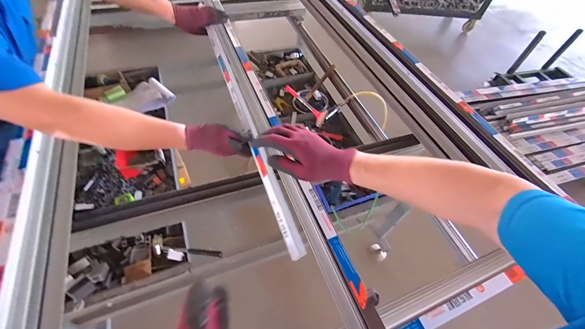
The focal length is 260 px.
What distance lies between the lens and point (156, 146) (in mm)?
608

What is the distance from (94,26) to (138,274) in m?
1.379

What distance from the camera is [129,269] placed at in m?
0.923

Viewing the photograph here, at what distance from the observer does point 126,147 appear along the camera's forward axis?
578 mm

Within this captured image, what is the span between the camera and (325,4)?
4.605 feet

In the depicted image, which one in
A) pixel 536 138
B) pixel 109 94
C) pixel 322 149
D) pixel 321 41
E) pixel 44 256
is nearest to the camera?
pixel 322 149

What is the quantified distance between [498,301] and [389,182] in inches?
19.05

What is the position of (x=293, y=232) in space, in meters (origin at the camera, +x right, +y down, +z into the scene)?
(0.003, 0.140, 0.535)

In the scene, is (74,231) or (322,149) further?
(74,231)

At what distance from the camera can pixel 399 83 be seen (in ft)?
3.468

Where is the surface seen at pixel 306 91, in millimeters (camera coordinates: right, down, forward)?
(81, -433, 1544)

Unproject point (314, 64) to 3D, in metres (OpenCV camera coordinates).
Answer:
(0.138, -0.635, 1.660)

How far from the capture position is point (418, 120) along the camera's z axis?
1.024m

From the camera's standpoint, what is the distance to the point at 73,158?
2.759 feet

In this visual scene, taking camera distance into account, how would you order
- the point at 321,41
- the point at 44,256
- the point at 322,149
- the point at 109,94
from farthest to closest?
the point at 321,41 → the point at 109,94 → the point at 44,256 → the point at 322,149

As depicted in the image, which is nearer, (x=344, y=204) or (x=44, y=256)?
(x=44, y=256)

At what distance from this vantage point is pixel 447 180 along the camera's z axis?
0.383 meters

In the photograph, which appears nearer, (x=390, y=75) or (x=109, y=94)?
(x=390, y=75)

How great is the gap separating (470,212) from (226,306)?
0.372 meters

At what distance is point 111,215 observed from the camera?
2.454 feet

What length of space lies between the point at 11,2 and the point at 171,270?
0.854 metres

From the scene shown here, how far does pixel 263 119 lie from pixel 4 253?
2.081ft

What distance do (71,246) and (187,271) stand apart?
1.142 feet
